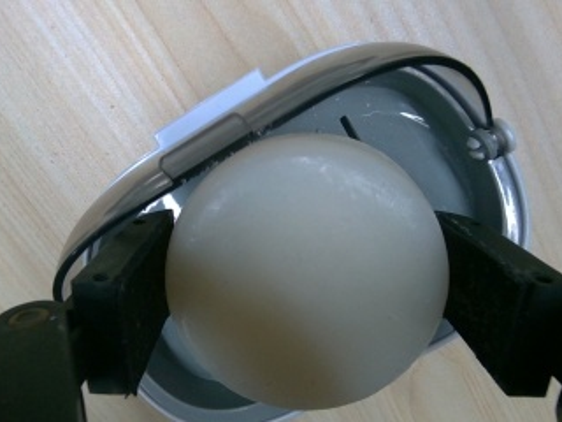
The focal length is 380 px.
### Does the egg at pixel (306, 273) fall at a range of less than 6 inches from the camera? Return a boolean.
true

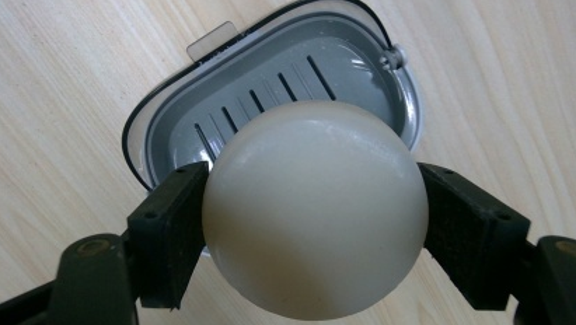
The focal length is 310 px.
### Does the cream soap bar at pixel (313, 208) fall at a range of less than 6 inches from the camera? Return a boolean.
true

